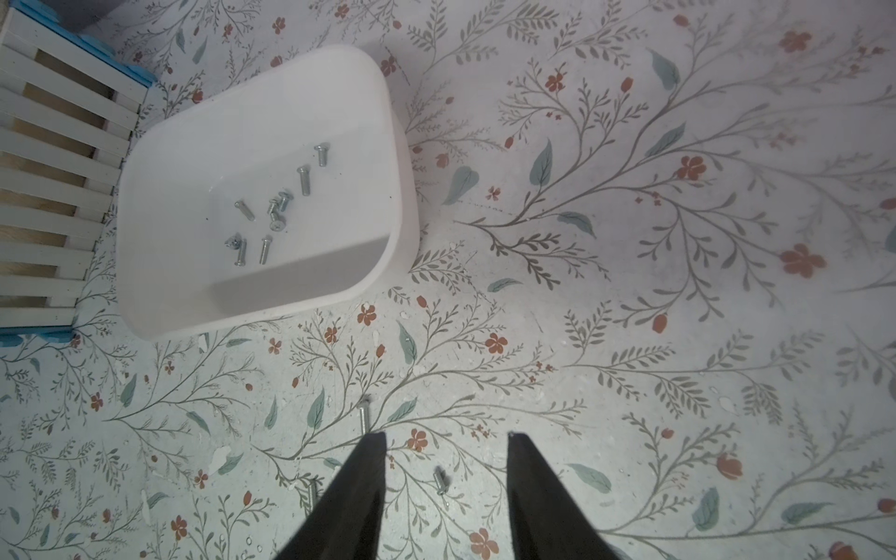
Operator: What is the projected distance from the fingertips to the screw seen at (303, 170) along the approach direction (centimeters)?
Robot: 22.4 cm
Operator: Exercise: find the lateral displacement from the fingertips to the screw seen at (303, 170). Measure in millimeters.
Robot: left by 128 mm
